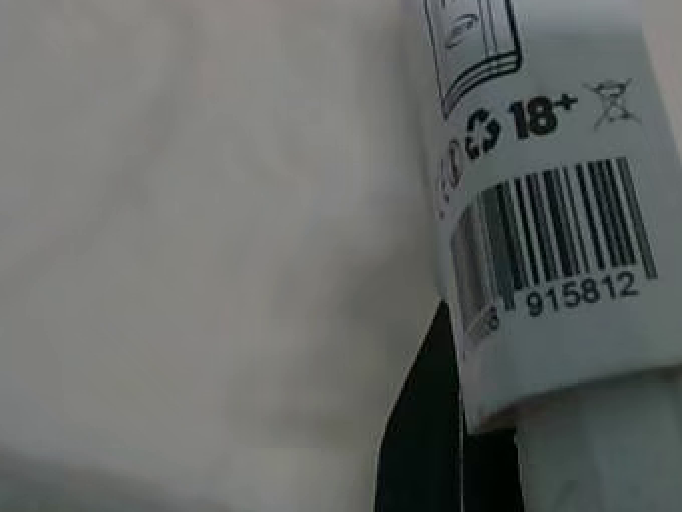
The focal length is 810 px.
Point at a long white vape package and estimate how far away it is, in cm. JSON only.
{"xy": [594, 338], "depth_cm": 6.1}
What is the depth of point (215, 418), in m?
0.285
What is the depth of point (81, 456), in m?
0.286
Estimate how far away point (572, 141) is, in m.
0.068
